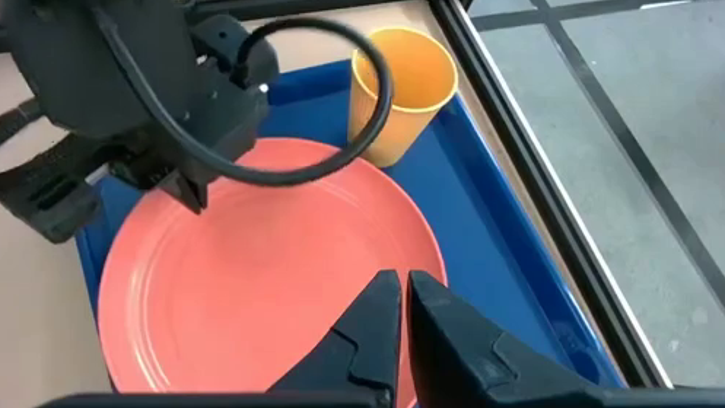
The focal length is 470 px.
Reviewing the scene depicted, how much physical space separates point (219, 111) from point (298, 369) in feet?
0.727

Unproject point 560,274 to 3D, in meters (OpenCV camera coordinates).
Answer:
(0.181, 0.065, 0.426)

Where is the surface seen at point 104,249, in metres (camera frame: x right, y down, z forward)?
(-0.209, 0.037, 0.382)

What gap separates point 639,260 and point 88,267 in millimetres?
1789

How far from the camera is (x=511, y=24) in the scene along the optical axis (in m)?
2.065

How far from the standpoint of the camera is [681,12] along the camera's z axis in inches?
91.23

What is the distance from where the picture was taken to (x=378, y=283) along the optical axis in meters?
0.095

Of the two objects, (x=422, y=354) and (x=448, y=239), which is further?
(x=448, y=239)

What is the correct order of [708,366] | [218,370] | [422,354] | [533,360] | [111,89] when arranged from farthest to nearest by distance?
1. [708,366]
2. [218,370]
3. [111,89]
4. [422,354]
5. [533,360]

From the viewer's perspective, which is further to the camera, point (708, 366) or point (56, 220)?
point (708, 366)

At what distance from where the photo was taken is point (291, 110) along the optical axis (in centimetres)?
48.1

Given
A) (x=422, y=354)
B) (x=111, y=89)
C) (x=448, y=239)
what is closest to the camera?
(x=422, y=354)

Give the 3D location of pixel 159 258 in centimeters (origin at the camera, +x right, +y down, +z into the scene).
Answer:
(-15.5, 4.2, 36.1)

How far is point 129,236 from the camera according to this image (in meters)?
0.347

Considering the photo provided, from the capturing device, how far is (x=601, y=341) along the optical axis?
0.435 meters

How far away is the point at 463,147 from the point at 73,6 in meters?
0.376

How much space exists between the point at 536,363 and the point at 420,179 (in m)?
0.414

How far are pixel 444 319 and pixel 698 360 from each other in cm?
191.6

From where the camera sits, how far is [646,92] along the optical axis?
6.685 feet

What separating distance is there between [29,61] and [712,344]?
2.011 metres

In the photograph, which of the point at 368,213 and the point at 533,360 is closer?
the point at 533,360

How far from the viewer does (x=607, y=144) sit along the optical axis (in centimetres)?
187.1

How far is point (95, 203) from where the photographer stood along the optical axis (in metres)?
0.260
